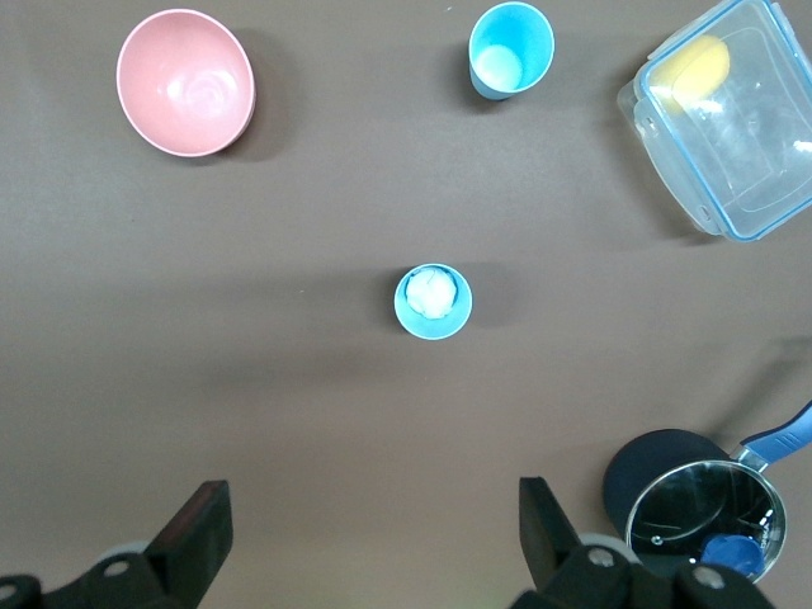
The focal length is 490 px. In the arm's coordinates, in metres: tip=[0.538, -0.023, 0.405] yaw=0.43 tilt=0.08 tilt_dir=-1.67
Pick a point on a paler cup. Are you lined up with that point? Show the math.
Paler cup: pixel (432, 303)
Going straight down, the gripper lands at: (410, 295)
Gap right in the picture ≈ 0.024 m
Gap up in the picture ≈ -0.009 m
Picture right, in the arm's axes = (cos(yaw), sin(yaw)) = (cos(0.43), sin(0.43)) = (0.909, 0.417)
Picture up, in the arm's axes = (-sin(yaw), cos(yaw)) = (-0.417, 0.909)
Move = gap right × picture right + gap up × picture up = 0.024 × (0.909, 0.417) + (-0.009) × (-0.417, 0.909) = (0.026, 0.002) m
New position = tip + move = (0.538, -0.023) + (0.026, 0.002) = (0.564, -0.021) m
Distance to move = √(0.026² + 0.002²) = 0.026 m
Lined up (within 0.02 m)? 0.026 ≥ 0.02, so no
